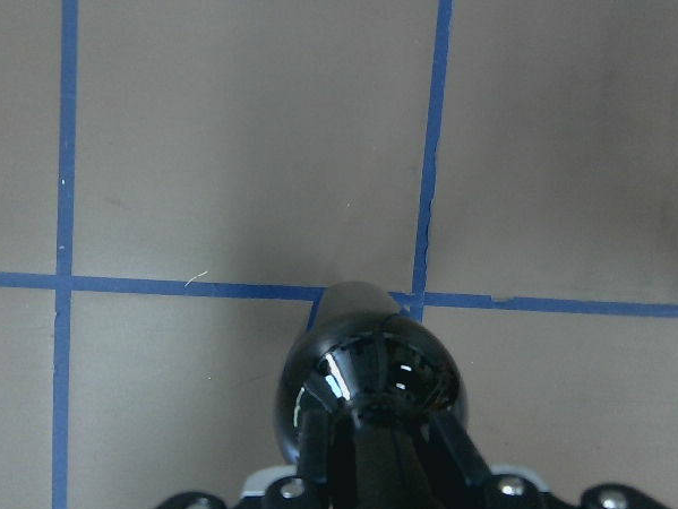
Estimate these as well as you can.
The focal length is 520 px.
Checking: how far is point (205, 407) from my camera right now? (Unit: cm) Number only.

36.9

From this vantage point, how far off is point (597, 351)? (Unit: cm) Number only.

39.3

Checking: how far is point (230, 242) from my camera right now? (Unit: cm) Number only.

35.8

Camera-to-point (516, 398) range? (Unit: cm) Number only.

39.1

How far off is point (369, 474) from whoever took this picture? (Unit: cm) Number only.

12.6

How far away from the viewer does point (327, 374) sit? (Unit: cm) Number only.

18.2

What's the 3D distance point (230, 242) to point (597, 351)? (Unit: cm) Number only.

28.2

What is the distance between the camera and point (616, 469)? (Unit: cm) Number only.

40.5

